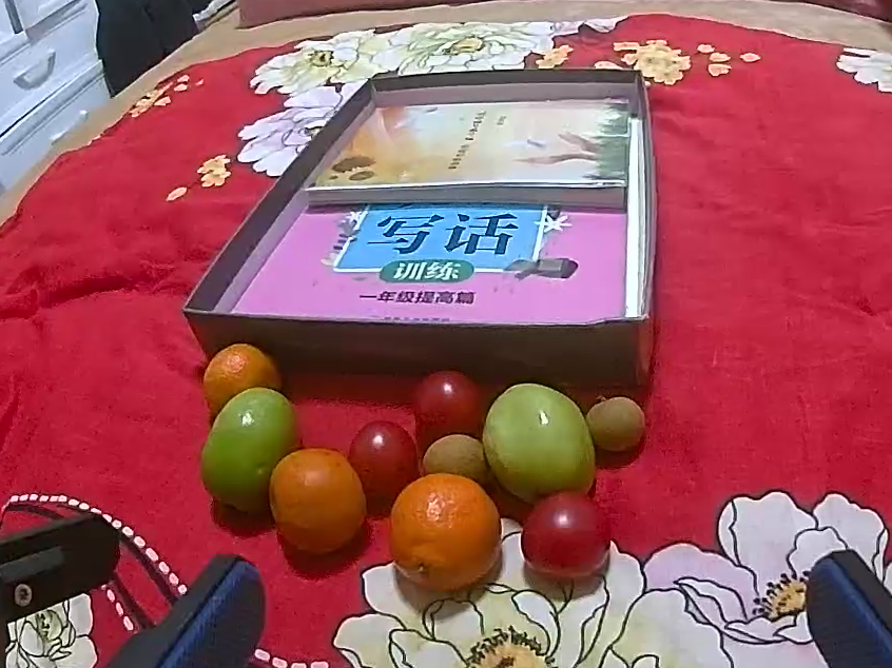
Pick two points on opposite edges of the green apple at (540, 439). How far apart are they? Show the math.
Actual span ≈ 4.0 cm
Opposite edges: (484, 448), (589, 433)
Span in the image = √((589 - 484)² + (448 - 433)²) = 106 px
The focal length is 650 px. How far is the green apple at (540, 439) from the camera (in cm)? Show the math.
Distance from the camera = focal length · actual span / span in the image = 650 · 4.0 / 106 = 24.5 cm
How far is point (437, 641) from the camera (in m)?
0.210
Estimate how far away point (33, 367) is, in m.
0.315
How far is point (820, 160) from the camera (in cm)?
38.9
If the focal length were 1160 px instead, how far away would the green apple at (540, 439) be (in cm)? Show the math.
Distance from the camera = focal length · actual span / span in the image = 1160 · 4.0 / 106 = 43.8 cm
